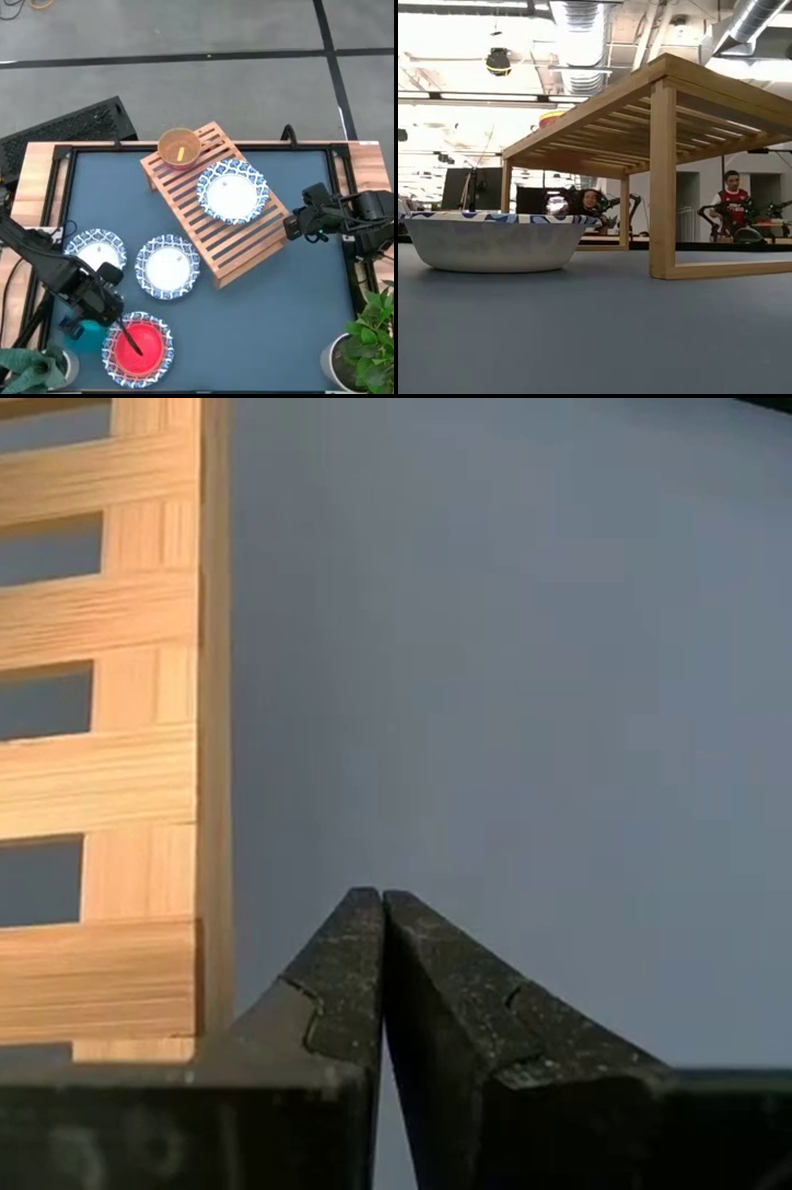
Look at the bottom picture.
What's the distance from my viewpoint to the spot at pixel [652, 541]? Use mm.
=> 312 mm.
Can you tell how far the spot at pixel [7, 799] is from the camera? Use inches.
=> 4.1 in.
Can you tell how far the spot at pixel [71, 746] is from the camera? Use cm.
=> 10.5 cm.
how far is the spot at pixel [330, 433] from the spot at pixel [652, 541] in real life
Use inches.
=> 6.1 in.
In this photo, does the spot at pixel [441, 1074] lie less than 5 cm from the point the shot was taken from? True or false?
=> False.
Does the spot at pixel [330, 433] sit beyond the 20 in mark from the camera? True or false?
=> False.
